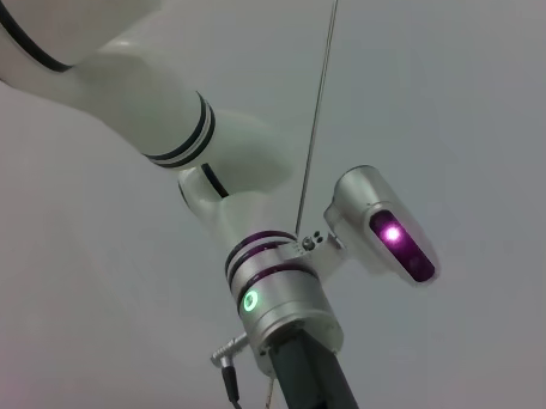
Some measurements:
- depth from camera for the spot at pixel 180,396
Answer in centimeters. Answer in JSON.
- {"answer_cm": 73.8}
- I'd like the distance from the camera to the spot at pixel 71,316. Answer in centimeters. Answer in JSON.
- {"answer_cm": 72.9}
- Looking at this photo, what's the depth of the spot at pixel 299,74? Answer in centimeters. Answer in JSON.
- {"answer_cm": 72.0}
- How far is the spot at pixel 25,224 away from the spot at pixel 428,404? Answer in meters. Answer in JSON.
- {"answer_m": 0.445}
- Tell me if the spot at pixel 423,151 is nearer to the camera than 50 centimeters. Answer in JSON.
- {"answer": false}
